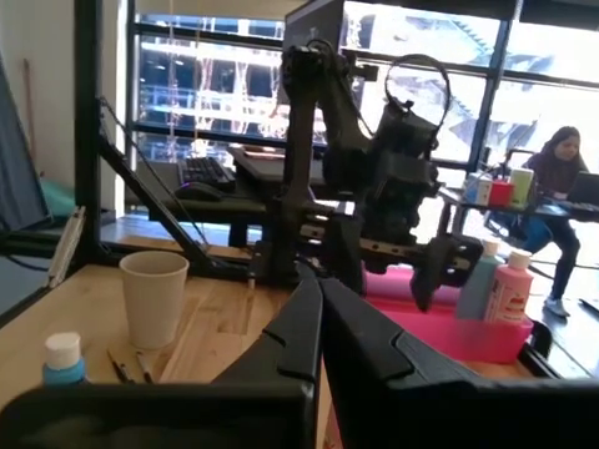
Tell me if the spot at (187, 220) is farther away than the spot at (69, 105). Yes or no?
No.
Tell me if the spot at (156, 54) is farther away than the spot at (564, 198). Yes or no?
Yes.
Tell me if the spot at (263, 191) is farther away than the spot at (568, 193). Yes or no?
No.
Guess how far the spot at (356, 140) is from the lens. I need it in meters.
0.50 m.
